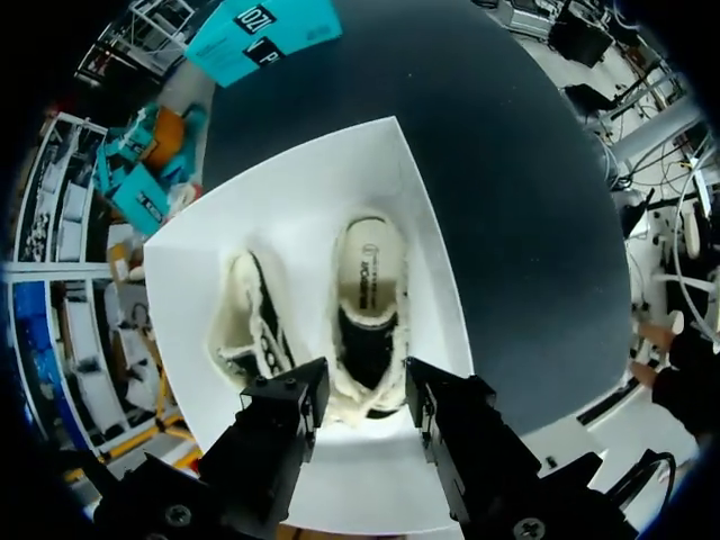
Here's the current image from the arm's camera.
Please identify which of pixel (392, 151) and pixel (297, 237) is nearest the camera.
Pixel (392, 151)
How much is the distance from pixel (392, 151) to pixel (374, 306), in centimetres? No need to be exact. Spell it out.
Sixteen centimetres
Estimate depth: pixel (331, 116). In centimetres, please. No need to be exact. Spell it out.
Twenty-nine centimetres
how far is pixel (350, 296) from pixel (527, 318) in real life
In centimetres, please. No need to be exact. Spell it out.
Twenty-two centimetres
